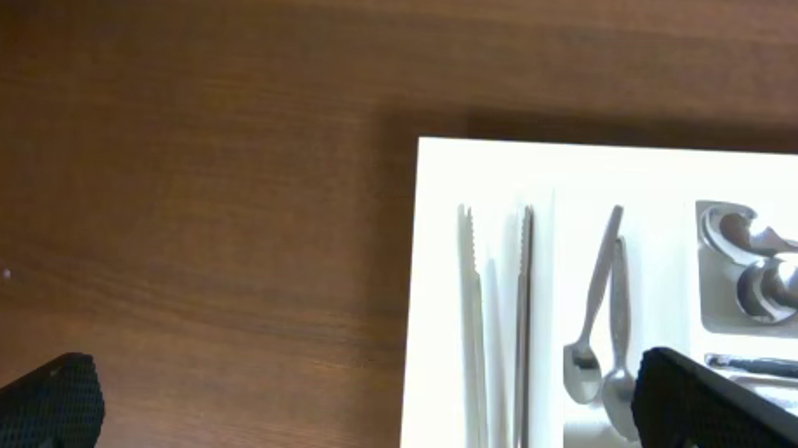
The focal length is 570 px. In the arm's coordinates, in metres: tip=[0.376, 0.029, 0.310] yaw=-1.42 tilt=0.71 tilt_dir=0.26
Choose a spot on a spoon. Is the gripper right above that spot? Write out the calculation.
Spoon: at (778, 283)
Where the gripper would land: (410, 340)
Gap right in the picture: about 0.244 m
Gap up in the picture: about 0.036 m
Picture right, in the arm's axes = (cos(yaw), sin(yaw)) = (cos(-1.42), sin(-1.42)) = (0.150, -0.989)
Picture up, in the arm's axes = (-sin(yaw), cos(yaw)) = (0.989, 0.150)
Move = gap right * picture right + gap up * picture up = 0.244 * (0.150, -0.989) + 0.036 * (0.989, 0.150) = (0.072, -0.236) m
Goal = tip + move = (0.376, 0.029) + (0.072, -0.236) = (0.448, -0.207) m
Distance to move = sqrt(0.072^2 + (-0.236)^2) = 0.247 m
Lined up (within 0.02 m)? 0.247 >= 0.02, so no
